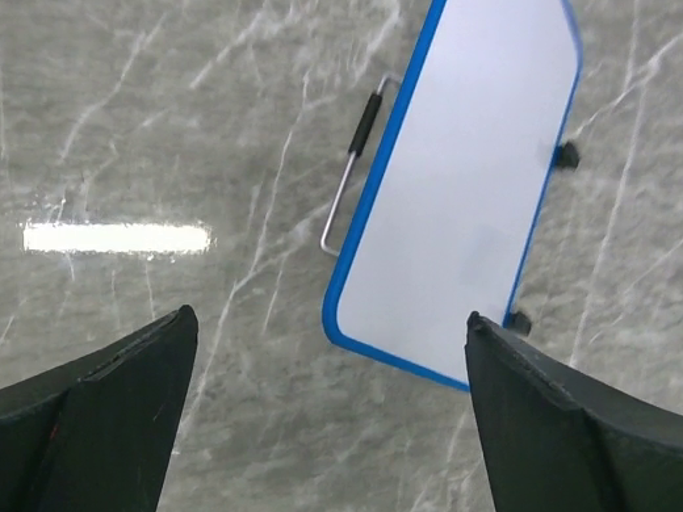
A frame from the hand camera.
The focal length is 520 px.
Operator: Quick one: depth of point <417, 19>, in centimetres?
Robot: 42.6cm, roughly.
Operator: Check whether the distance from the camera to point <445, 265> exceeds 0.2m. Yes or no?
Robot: Yes
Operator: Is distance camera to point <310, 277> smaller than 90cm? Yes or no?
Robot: Yes
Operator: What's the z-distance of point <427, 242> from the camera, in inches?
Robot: Approximately 11.1in.
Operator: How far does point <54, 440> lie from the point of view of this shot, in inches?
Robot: 3.2in.
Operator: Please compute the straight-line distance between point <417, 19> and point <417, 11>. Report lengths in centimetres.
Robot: Roughly 0.7cm.
